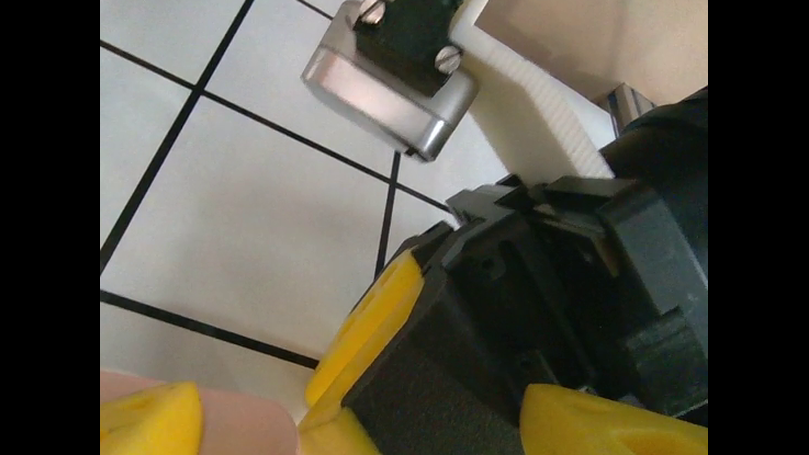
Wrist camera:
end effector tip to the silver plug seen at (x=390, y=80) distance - 7.5 centimeters
